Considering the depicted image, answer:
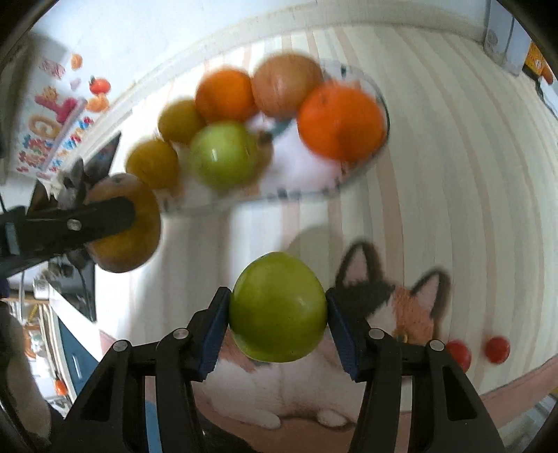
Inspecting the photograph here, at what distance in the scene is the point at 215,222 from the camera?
7.90 inches

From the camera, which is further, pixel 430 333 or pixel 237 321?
pixel 430 333

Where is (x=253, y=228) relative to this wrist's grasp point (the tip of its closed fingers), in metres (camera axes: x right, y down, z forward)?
(-0.022, -0.044, 0.056)

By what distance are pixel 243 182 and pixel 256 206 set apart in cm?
2.7

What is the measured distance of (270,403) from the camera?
15.4cm

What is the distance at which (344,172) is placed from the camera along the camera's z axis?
145 millimetres

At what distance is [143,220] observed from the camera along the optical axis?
0.418 ft

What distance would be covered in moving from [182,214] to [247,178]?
0.317ft

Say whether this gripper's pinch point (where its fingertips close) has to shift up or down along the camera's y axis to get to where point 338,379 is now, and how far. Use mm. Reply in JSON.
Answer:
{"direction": "down", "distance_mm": 78}

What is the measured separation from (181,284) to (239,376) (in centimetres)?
11.0

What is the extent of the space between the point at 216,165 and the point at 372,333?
0.145 meters

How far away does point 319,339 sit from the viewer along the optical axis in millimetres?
101

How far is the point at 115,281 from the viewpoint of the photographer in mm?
258

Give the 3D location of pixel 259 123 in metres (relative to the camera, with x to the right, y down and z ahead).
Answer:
(-0.018, -0.113, 0.194)

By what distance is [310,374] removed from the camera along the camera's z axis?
14.9 cm

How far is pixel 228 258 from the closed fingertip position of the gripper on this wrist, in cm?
7.8

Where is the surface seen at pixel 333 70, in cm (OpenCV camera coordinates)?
(5.4, -16.0, 15.6)

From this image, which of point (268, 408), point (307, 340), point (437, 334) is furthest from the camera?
point (268, 408)

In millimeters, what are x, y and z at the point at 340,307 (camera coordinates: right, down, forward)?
(29, 33, 95)

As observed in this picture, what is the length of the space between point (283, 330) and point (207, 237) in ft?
0.449

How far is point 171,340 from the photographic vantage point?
0.069 metres

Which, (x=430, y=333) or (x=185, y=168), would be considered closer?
(x=430, y=333)

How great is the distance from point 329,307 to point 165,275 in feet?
0.619

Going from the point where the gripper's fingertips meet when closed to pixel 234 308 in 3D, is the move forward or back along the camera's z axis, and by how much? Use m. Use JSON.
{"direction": "back", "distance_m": 0.028}

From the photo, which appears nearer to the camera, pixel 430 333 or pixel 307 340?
pixel 307 340

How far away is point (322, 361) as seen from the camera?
0.148 metres

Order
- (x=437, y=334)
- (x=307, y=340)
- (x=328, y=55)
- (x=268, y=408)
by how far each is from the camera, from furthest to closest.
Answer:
(x=328, y=55)
(x=268, y=408)
(x=437, y=334)
(x=307, y=340)
